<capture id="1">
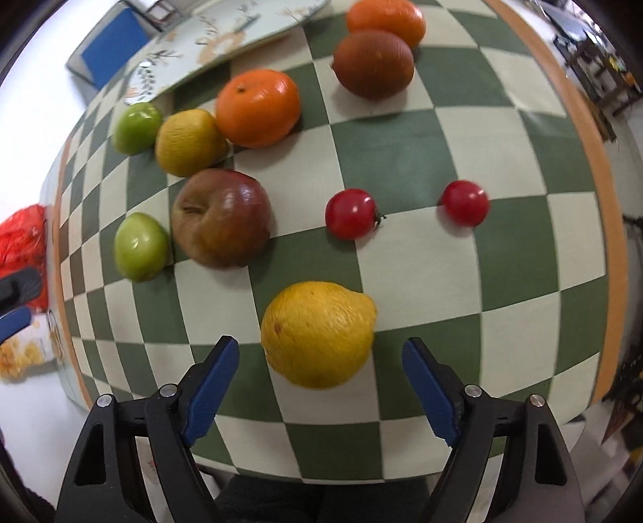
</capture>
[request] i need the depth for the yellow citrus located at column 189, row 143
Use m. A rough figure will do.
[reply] 0.14m
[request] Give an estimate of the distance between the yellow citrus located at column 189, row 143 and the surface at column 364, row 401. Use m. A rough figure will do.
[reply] 0.22m
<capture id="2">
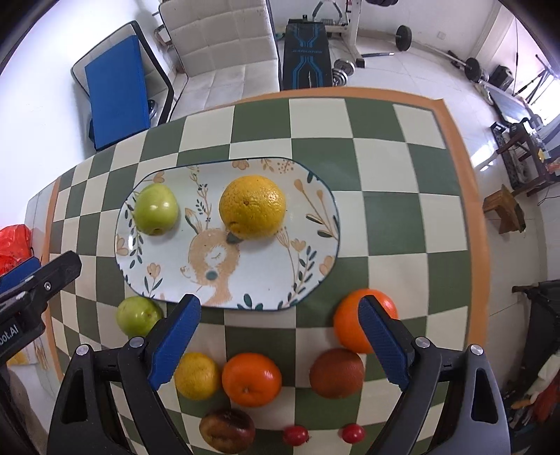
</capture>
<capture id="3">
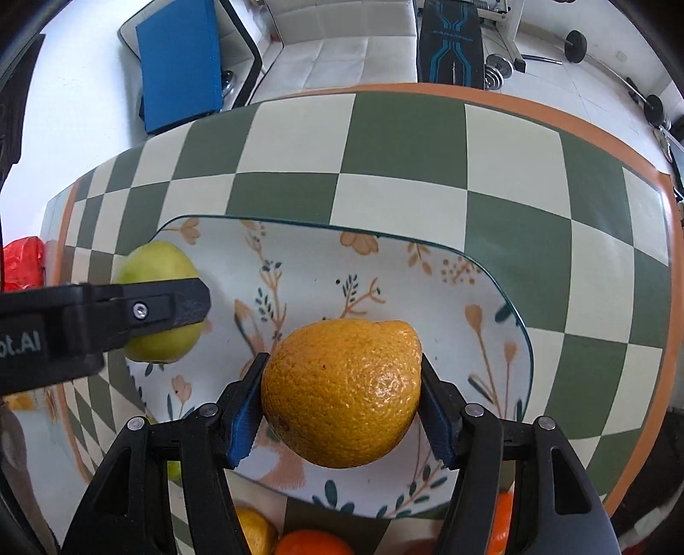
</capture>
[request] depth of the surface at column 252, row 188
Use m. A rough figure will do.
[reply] 0.17m
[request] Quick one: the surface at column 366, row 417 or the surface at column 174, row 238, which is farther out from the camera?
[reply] the surface at column 174, row 238
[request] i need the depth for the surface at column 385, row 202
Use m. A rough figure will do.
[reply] 0.15m
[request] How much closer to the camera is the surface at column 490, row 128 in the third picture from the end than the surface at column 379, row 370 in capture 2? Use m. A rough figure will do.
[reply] 0.08m
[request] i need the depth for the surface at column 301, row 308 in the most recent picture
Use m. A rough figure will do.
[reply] 0.15m
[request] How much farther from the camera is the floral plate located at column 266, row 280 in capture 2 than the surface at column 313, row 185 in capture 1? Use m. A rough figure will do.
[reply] 0.07m
